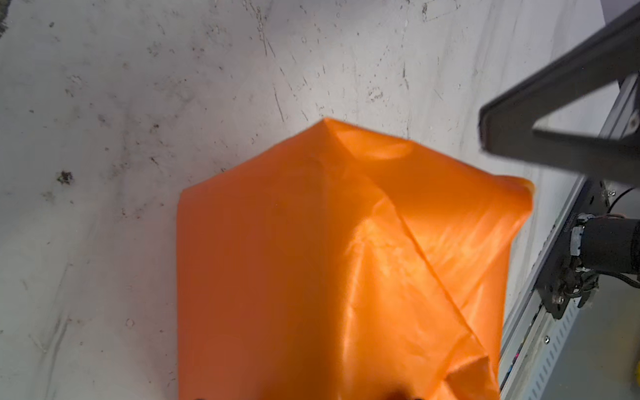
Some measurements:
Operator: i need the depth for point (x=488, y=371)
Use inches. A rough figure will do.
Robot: 4 in
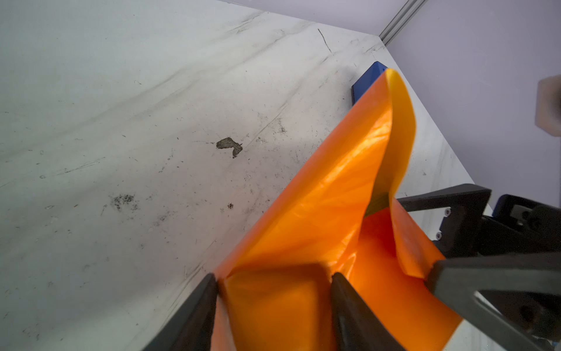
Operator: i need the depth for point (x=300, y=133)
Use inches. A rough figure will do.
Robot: 12 in
